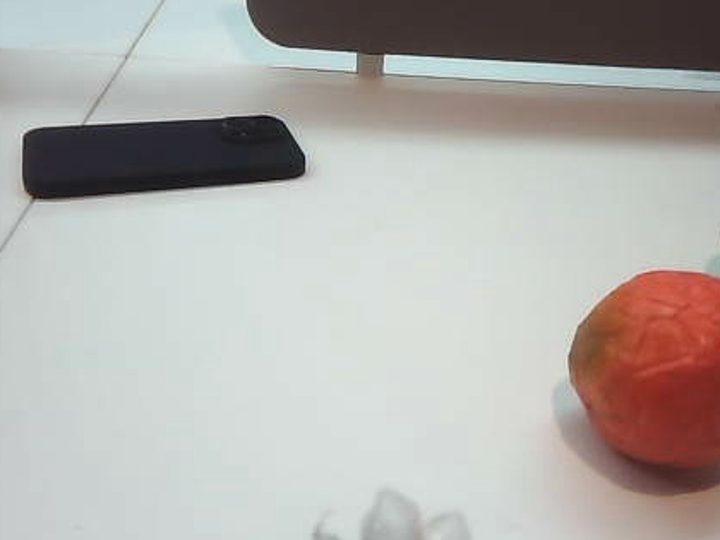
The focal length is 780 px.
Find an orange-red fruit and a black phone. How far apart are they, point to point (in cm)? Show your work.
Orange-red fruit: pixel (674, 366), depth ≈ 26.9 cm
Black phone: pixel (91, 160), depth ≈ 46.5 cm
Gap in the image plane ≈ 30.2 cm
Depth gap = 46.5 − 26.9 = 19.6 cm
Distance = √(gap in the image plane² + depth gap²) = √(30.2² + 19.6²) = 36.0 cm
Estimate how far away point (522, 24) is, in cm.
65.2
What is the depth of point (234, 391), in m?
0.325
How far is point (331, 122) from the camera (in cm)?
58.0
